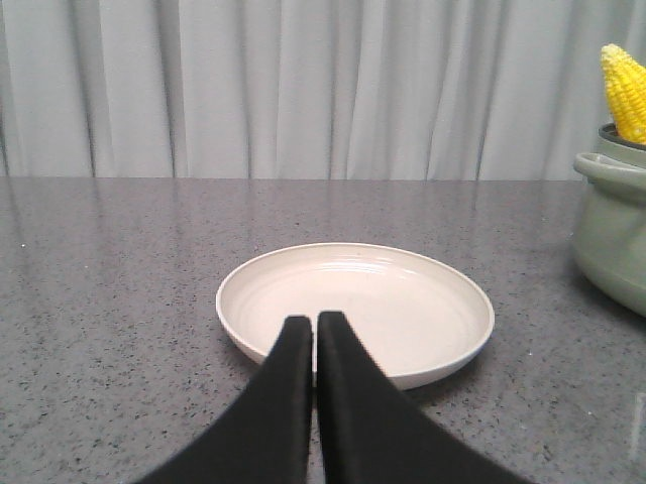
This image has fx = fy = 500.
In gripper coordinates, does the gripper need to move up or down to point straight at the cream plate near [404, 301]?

down

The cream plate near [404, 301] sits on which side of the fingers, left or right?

right

